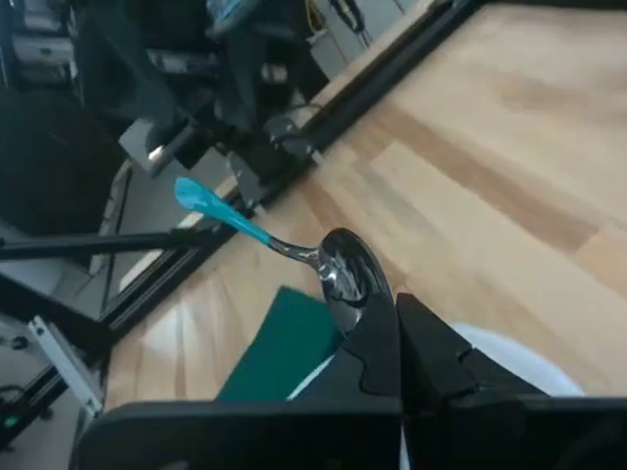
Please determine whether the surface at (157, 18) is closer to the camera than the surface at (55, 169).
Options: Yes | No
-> Yes
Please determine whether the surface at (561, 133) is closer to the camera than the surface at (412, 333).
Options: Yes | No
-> No
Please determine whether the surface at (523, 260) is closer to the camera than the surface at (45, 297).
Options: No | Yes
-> Yes
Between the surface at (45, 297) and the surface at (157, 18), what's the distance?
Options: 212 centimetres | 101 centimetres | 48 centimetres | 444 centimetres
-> 48 centimetres
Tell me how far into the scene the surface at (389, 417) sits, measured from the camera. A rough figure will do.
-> 3 centimetres
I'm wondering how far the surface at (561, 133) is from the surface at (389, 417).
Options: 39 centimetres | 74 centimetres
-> 39 centimetres
